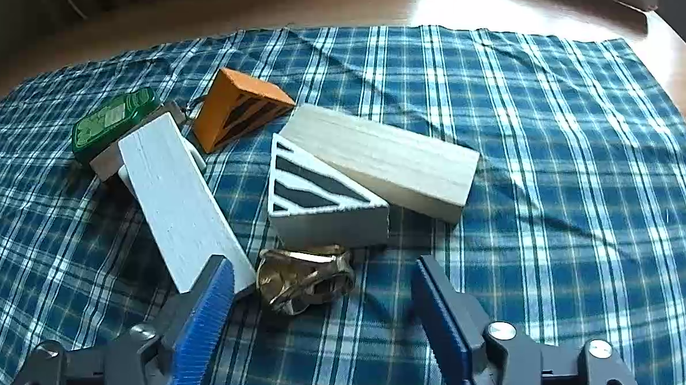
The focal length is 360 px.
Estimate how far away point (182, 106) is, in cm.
22.3
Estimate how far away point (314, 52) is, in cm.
23.9
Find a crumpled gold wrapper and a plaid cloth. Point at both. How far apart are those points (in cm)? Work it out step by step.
Crumpled gold wrapper: pixel (306, 279), depth ≈ 11.7 cm
Plaid cloth: pixel (553, 167), depth ≈ 14.8 cm
Difference in the image plane ≈ 12.4 cm
Depth difference = 14.8 − 11.7 = 3.1 cm
Total distance = √(difference in the image plane² + depth difference²) = √(12.4² + 3.1²) = 12.8 cm
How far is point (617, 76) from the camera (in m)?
0.188
